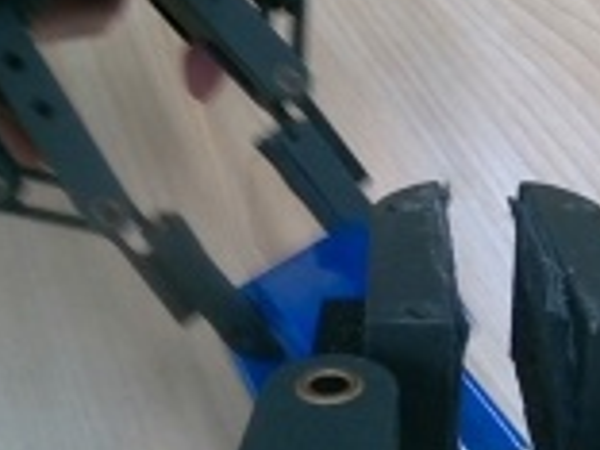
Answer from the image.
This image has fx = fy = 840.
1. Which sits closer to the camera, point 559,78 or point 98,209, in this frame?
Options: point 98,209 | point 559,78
point 98,209
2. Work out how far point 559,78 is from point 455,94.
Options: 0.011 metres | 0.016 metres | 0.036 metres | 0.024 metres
0.036 metres
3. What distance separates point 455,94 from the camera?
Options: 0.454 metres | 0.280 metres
0.280 metres
